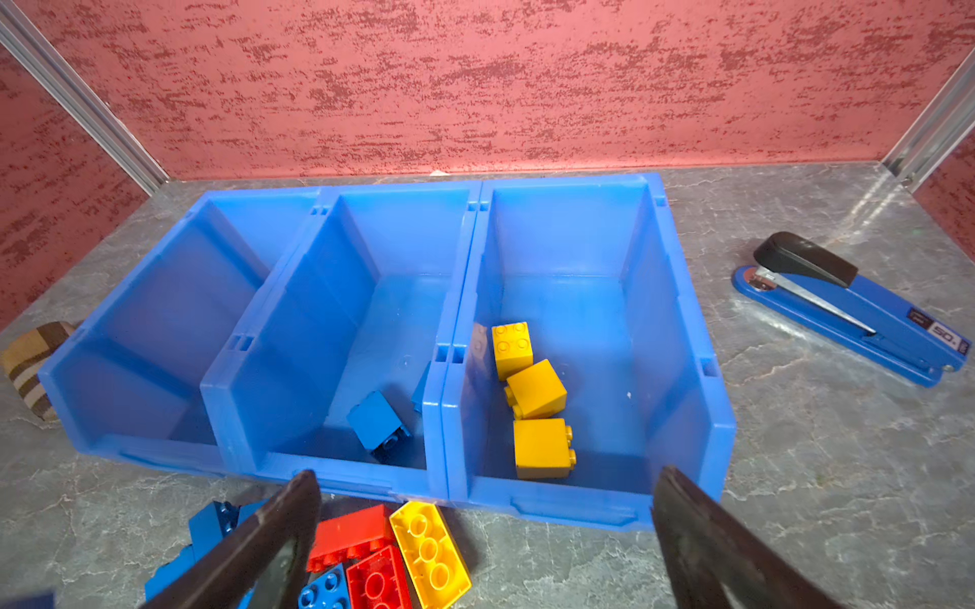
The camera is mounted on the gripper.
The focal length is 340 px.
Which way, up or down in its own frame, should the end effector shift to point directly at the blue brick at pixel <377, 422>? down
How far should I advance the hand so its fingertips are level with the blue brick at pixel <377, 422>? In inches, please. 6
